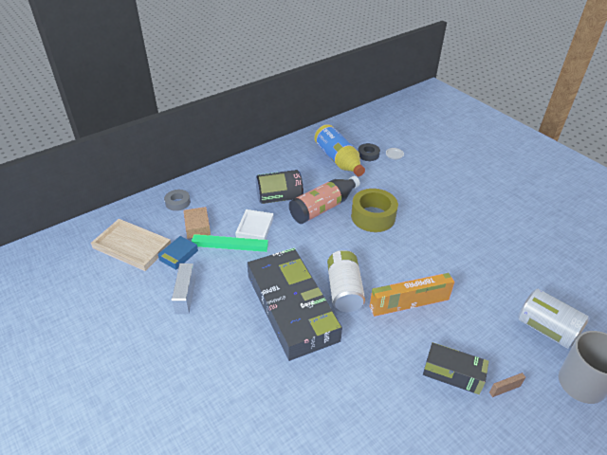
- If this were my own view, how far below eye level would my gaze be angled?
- roughly 43°
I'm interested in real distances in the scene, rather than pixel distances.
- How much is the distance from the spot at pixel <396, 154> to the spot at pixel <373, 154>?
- roughly 8.0 cm
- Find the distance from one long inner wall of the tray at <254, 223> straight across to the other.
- roughly 5.9 cm
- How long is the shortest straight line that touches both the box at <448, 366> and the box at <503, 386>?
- roughly 1.6 cm
